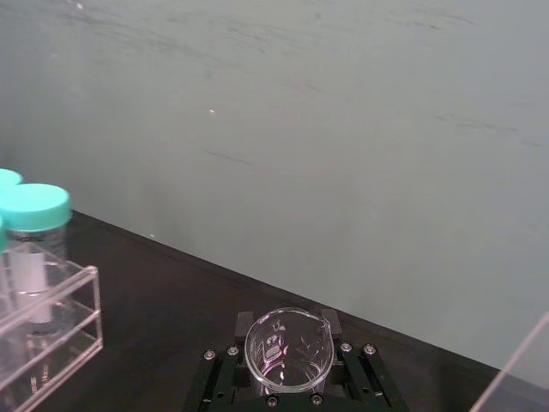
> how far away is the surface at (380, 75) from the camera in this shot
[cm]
~55.7 cm
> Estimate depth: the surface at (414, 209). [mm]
~634 mm
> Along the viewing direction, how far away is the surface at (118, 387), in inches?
~8.9 in
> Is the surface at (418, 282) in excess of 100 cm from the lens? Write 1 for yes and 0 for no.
0
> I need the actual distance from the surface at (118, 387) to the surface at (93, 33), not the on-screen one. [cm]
~72.3 cm
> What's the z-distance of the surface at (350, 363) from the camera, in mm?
~127 mm
